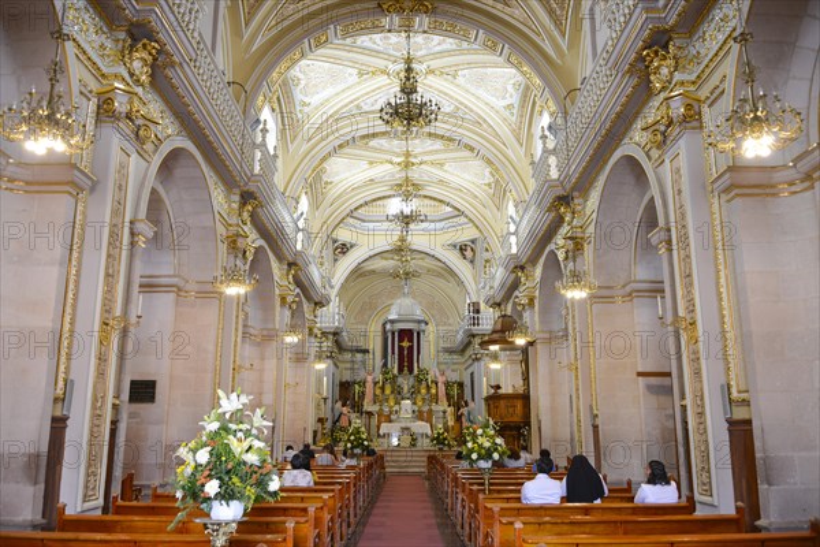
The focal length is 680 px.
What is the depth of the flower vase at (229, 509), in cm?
415.2
